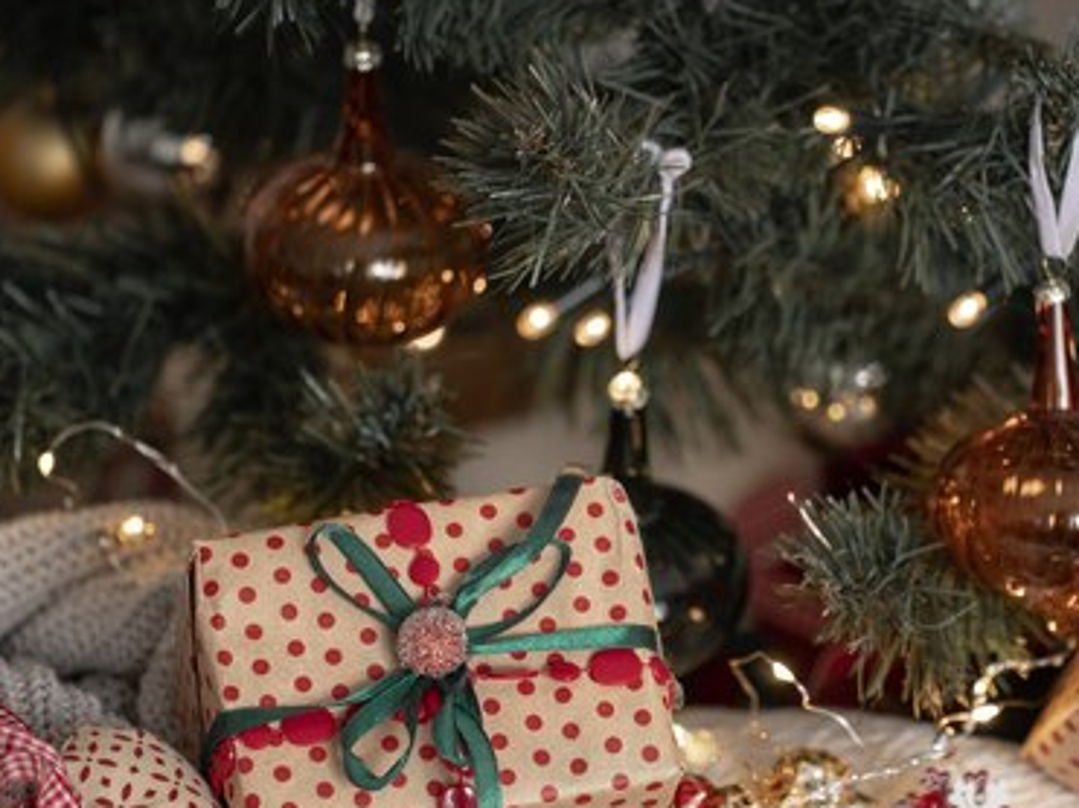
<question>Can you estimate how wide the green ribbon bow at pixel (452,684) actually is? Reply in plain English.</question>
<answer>Approximately 9.8 cm.</answer>
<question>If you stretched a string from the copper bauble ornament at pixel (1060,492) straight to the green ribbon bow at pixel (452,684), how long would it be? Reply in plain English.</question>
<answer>Around 17.6 cm.</answer>
